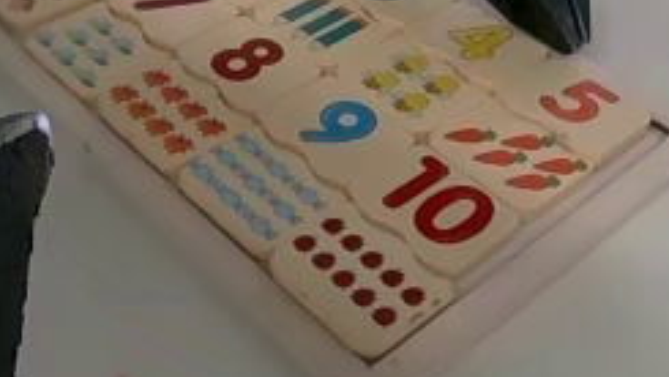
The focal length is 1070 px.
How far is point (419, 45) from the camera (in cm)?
30.8
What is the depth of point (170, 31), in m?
0.312
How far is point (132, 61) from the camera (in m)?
0.302
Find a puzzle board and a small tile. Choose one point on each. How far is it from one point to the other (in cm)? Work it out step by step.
Puzzle board: at (386, 168), depth ≈ 27.1 cm
Small tile: at (350, 271), depth ≈ 24.7 cm
Gap in the image plane ≈ 2.4 cm
Depth gap = 27.1 - 24.7 = 2.4 cm
Total distance = √(gap in the image plane² + depth gap²) = √(2.4² + 2.4²) = 3.4 cm
